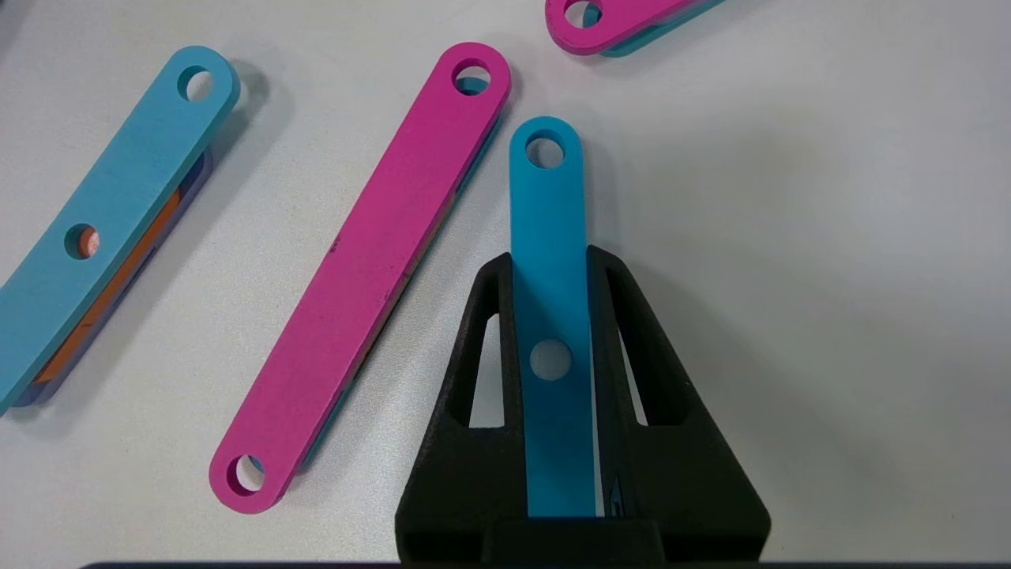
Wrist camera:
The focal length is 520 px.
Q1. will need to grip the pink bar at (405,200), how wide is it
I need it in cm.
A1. About 2.1 cm.

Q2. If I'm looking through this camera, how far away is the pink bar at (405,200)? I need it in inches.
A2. Depth: 4.9 in.

